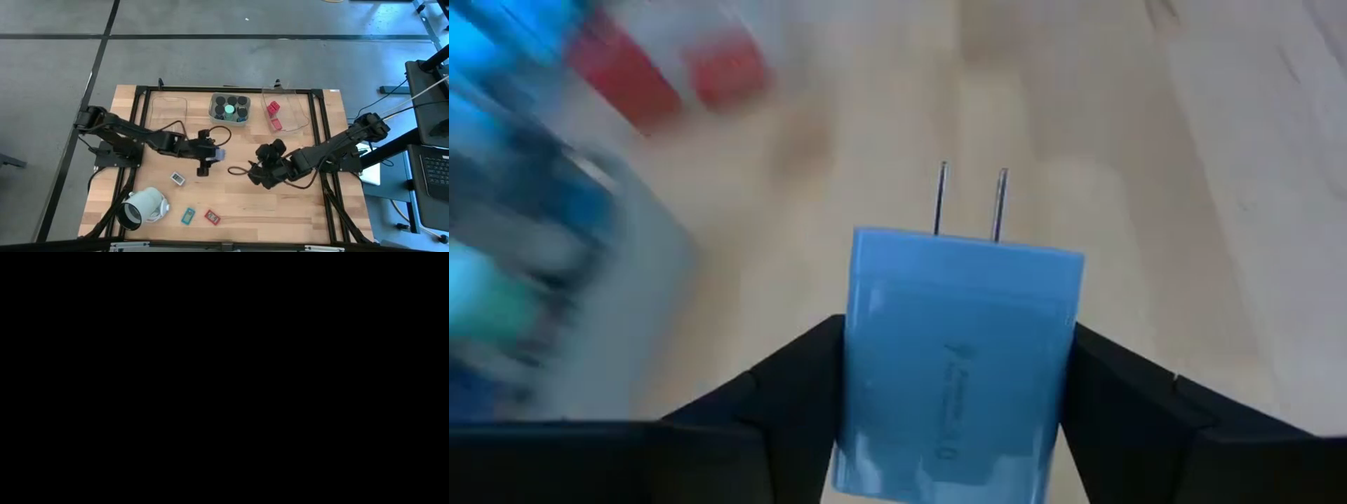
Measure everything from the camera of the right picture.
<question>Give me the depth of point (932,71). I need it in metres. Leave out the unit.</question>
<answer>0.350</answer>
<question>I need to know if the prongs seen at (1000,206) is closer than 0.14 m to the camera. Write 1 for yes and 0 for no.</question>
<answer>0</answer>
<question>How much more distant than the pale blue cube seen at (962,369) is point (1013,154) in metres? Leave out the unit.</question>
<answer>0.207</answer>
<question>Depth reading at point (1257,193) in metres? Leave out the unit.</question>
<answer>0.252</answer>
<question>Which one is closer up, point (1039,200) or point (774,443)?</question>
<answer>point (774,443)</answer>
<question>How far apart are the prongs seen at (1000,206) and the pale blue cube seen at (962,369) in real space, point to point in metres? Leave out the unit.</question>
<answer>0.196</answer>
